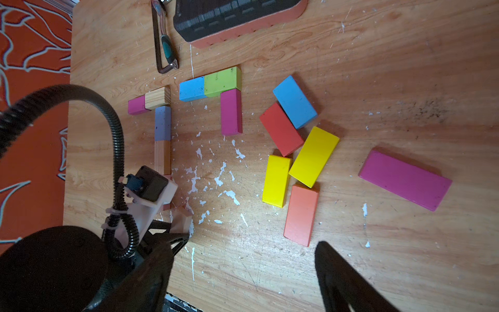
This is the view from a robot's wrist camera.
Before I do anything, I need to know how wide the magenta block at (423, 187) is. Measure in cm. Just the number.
2.8

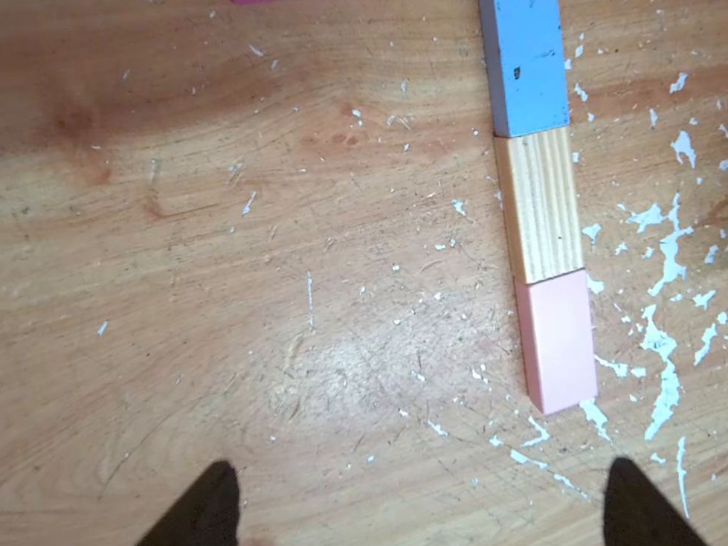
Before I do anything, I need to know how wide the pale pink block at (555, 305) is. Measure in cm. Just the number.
3.2

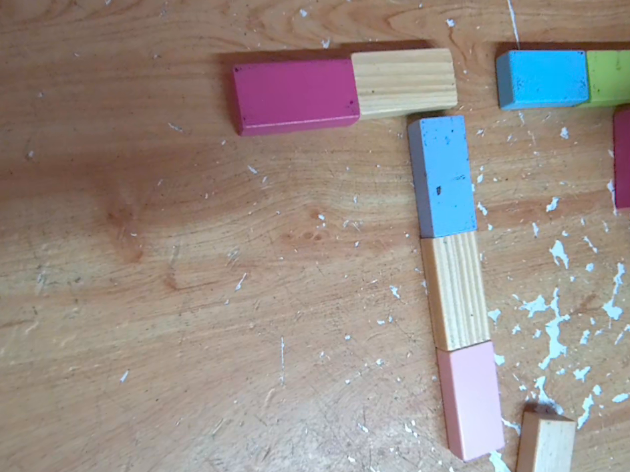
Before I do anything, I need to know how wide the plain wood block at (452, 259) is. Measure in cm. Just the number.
3.2

